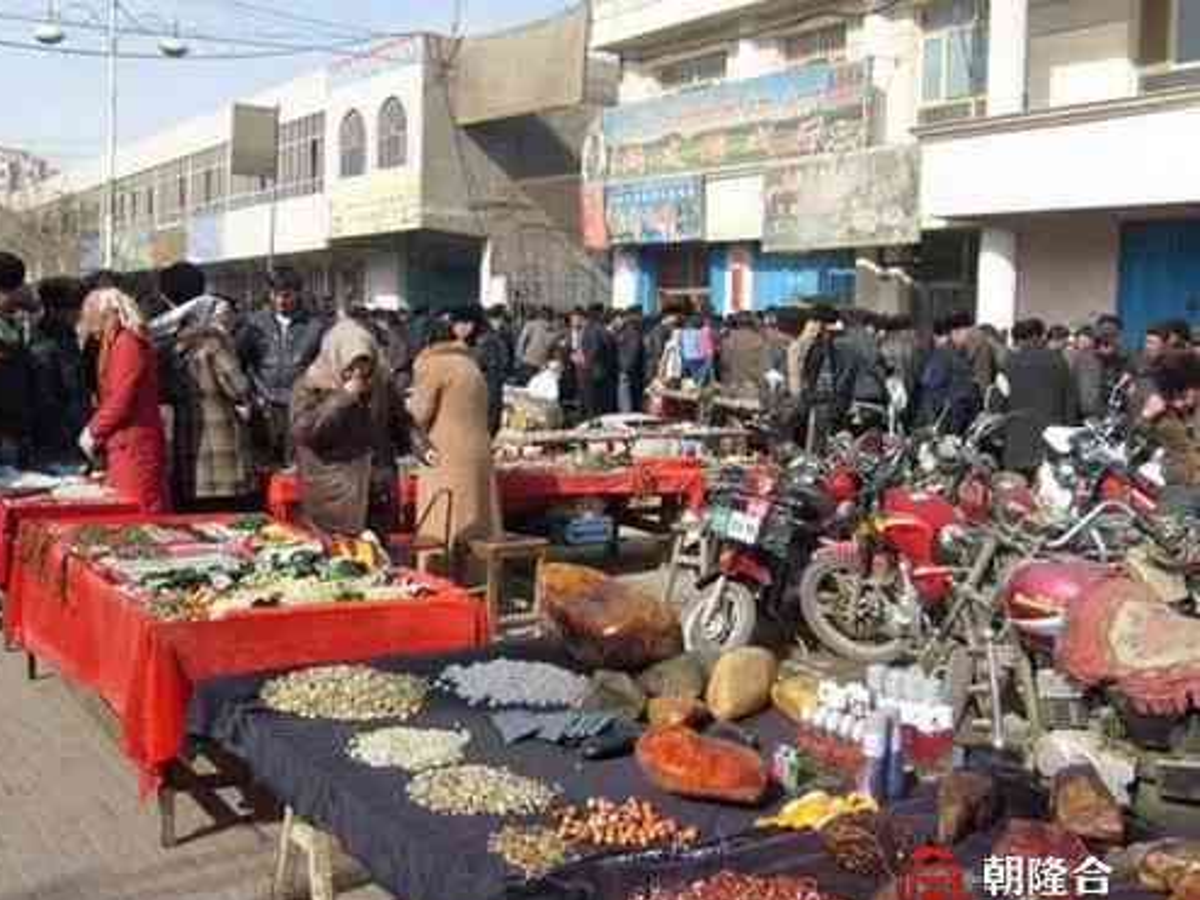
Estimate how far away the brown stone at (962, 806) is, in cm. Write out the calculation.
Edge pixels: (958, 769), (957, 841)
True span: about 18.2 cm
Span in pixels = sqrt((958 - 957)^2 + (841 - 769)^2) = 72 px
Focal length: about 1460 px
Depth = focal length * true span / span in pixels = 1460 * 18.2 / 72 = 369.1 cm
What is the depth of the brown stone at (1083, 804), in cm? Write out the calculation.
Edge pixels: (1087, 765), (1087, 841)
True span: about 19.1 cm
Span in pixels = 841 - 765 = 76 px
Depth = focal length * true span / span in pixels = 1460 * 19.1 / 76 = 366.9 cm
